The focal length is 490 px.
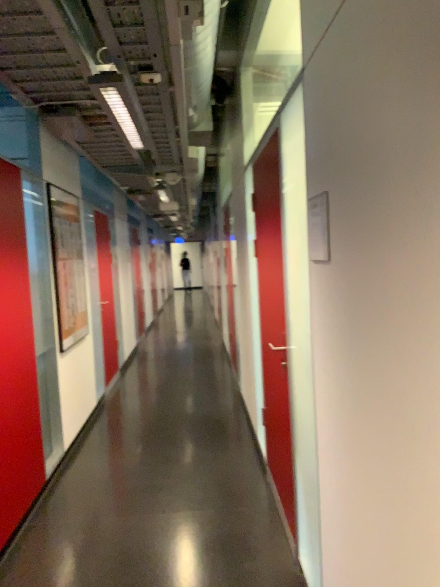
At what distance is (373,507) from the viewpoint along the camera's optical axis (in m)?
1.22

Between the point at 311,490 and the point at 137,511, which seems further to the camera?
the point at 137,511

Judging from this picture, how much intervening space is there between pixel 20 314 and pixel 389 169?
2.55m

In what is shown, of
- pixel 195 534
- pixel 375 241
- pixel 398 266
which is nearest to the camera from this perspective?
pixel 398 266

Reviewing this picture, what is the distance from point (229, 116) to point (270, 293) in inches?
67.6

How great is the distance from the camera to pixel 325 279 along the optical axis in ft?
5.20

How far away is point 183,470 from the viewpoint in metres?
3.55

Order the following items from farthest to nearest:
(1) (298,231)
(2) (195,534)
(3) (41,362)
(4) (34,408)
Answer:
1. (3) (41,362)
2. (4) (34,408)
3. (2) (195,534)
4. (1) (298,231)

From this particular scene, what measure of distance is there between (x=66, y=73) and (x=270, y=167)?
1132 millimetres

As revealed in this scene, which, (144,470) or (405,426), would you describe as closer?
(405,426)

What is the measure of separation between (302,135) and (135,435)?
326cm

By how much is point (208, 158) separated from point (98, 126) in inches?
52.7

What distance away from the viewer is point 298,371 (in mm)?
2018

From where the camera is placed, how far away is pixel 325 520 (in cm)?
159

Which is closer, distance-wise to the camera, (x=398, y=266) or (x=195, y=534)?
(x=398, y=266)

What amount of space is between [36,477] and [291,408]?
163 cm

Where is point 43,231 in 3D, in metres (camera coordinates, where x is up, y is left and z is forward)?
(0.39, 1.23, 3.44)

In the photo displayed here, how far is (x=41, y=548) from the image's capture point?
8.73ft

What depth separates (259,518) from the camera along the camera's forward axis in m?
2.85

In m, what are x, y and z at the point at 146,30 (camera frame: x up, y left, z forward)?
(0.97, 0.27, 1.85)

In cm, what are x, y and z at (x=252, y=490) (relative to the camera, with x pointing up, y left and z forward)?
(-131, -21, 318)

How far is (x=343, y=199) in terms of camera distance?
53.0 inches

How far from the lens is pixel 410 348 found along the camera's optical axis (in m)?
0.96
